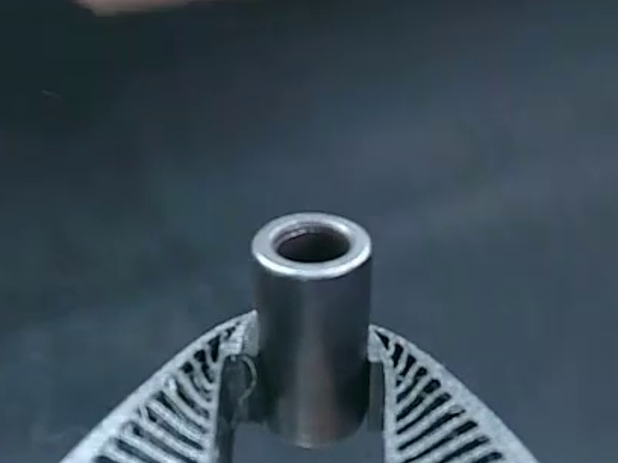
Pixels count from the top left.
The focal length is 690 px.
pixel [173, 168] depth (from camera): 40.7 cm.
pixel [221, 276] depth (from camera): 38.2 cm.
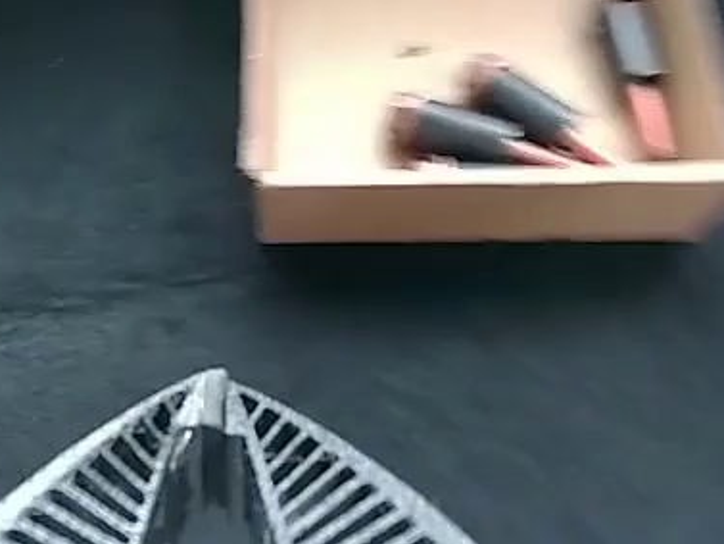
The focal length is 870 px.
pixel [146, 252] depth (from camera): 27.9 cm.
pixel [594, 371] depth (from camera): 27.8 cm.
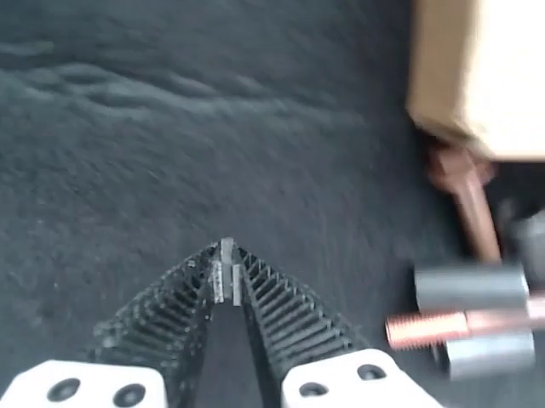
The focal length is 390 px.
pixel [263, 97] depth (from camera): 12.9 cm.
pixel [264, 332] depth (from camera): 9.3 cm.
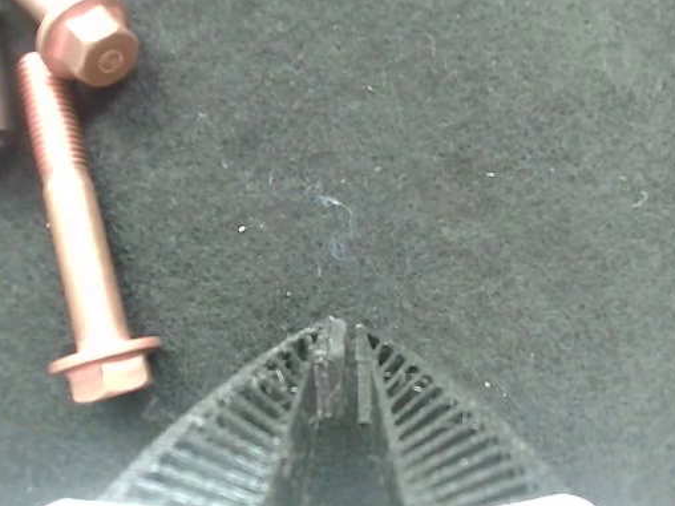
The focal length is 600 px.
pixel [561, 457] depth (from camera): 12.9 cm.
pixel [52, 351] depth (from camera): 14.3 cm.
